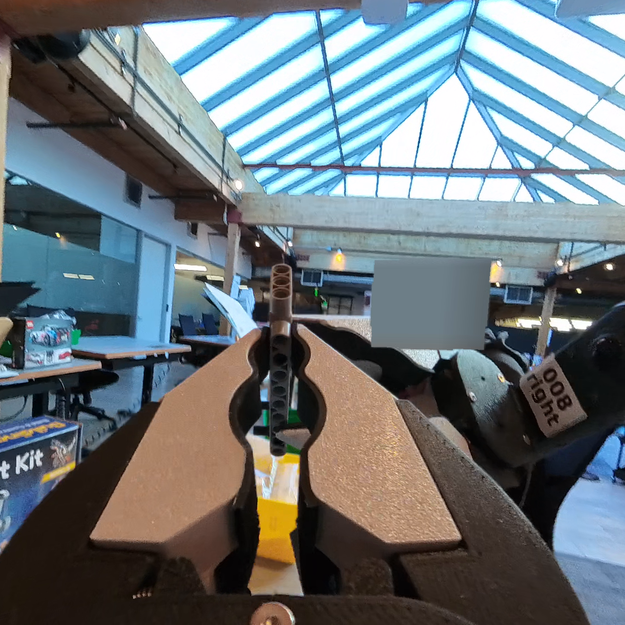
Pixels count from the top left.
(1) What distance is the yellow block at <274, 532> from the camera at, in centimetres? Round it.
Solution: Depth: 53 cm.
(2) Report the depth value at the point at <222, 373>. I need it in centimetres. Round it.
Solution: 10 cm or so.
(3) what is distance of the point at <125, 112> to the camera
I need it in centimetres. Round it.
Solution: Maybe 465 cm.
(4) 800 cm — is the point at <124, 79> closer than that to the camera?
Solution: Yep.
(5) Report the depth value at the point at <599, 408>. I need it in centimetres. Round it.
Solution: I'd estimate 19 cm.
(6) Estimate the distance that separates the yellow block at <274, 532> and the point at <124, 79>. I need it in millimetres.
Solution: Straight line: 4756 mm.
